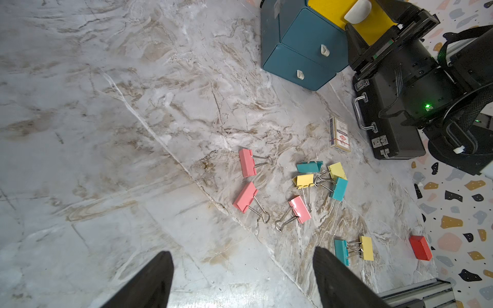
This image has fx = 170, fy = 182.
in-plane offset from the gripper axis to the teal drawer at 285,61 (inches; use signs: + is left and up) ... (-4, 4)
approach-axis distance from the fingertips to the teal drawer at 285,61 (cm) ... 41
